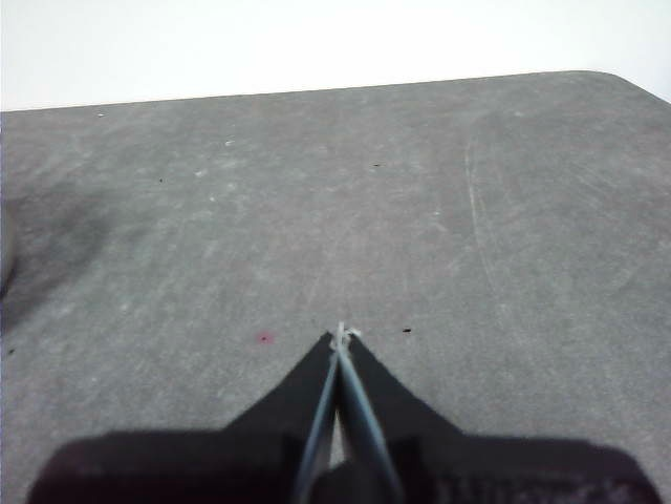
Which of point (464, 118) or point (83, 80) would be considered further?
point (83, 80)

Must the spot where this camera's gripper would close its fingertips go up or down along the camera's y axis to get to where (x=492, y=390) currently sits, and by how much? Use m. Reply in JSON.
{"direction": "down", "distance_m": 0.048}

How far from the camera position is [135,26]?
25.94 inches

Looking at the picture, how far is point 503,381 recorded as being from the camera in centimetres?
25.6

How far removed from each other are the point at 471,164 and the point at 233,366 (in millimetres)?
318

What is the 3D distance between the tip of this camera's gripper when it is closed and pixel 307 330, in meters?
0.165

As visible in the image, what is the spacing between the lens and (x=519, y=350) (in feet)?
0.896

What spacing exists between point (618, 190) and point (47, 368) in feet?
1.482

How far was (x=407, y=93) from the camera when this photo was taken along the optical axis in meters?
0.676

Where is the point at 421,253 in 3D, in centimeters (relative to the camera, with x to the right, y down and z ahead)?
(5.9, 0.2, 35.5)

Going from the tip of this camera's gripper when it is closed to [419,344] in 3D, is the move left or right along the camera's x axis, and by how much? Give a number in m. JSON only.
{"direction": "right", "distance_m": 0.045}

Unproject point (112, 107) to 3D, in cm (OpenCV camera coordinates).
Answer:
(-34.0, -21.0, 69.9)

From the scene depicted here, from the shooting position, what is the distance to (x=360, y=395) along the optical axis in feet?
0.301

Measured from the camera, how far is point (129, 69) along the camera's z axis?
2.271ft

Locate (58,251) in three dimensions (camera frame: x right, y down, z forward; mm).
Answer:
(-232, 1, 385)

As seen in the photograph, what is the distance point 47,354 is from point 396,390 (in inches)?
10.88

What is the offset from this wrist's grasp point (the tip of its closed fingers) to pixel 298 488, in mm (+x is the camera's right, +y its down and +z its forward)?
(-7, 9, -64)

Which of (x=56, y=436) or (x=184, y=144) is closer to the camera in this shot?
(x=56, y=436)

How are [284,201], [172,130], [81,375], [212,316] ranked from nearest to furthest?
[81,375] < [212,316] < [284,201] < [172,130]

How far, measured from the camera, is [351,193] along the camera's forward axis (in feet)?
1.441

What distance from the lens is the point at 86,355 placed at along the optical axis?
288 millimetres

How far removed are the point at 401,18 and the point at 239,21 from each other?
0.737 feet

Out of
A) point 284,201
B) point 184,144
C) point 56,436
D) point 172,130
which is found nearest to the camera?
point 56,436

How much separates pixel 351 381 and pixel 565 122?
0.547 m

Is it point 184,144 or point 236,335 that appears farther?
point 184,144

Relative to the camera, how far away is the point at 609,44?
2.245ft

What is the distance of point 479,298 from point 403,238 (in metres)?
0.086
